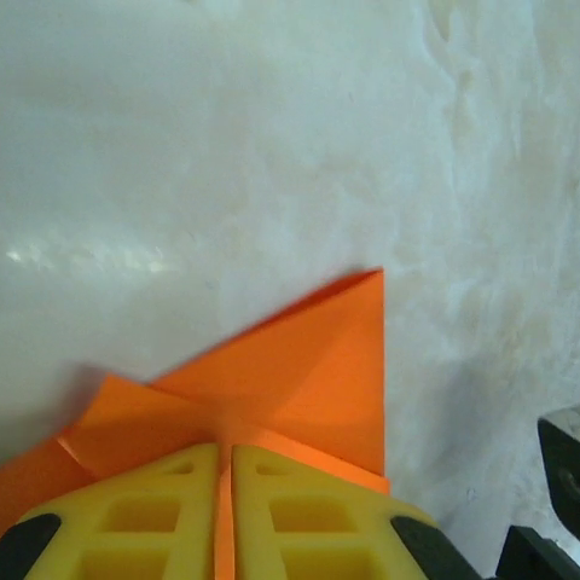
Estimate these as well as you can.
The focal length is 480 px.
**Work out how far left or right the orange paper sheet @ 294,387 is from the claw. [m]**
Something like 0.015 meters to the right.

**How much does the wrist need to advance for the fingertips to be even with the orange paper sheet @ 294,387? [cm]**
Something like 1.5 centimeters.

